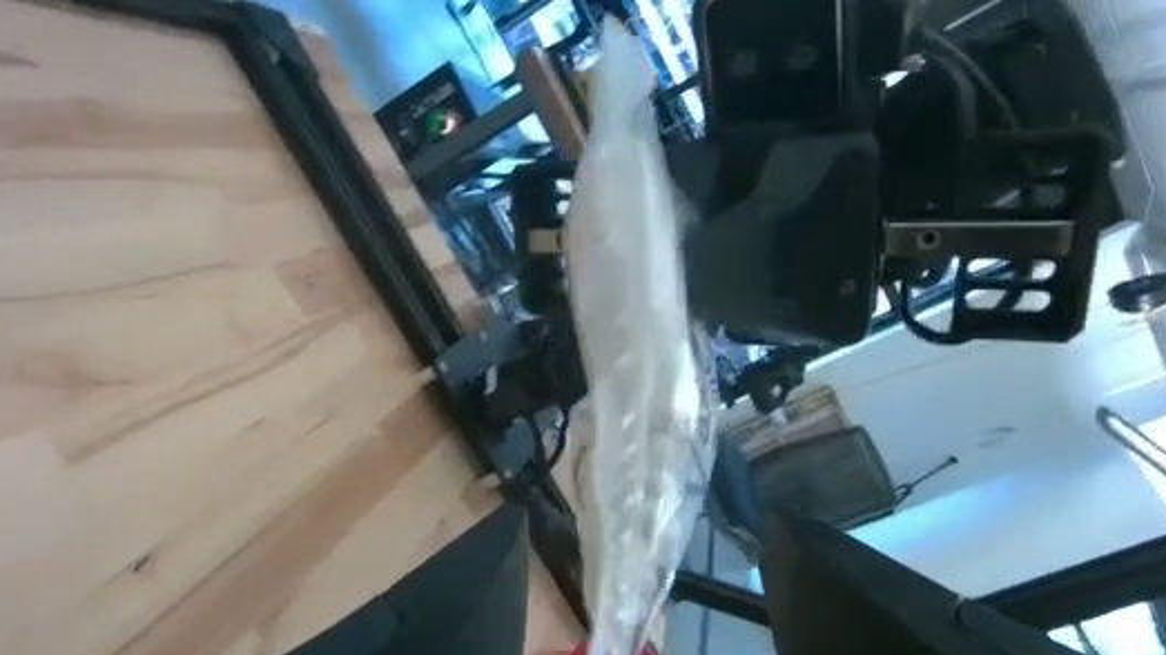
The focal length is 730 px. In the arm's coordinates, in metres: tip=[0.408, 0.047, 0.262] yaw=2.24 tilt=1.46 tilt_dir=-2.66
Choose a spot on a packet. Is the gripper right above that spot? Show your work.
Packet: at (627, 379)
Spot straight below the gripper: below the image
Gap right in the image ≈ -0.007 m
Gap up in the image ≈ 0.035 m
Image right, in the arm's axes = (cos(yaw), sin(yaw)) = (cos(2.24), sin(2.24)) = (-0.620, 0.784)
Image up, in the arm's axes = (-sin(yaw), cos(yaw)) = (-0.784, -0.620)
Move = gap right × image right + gap up × image up = -0.007 × (-0.620, 0.784) + 0.035 × (-0.784, -0.620) = (-0.023, -0.027) m
New position = tip + move = (0.408, 0.047) + (-0.023, -0.027) = (0.385, 0.020) m
Length of the move = √((-0.023)² + (-0.027)²) = 0.035 m
Lined up (within 0.02 m)? 0.035 ≥ 0.02, so no
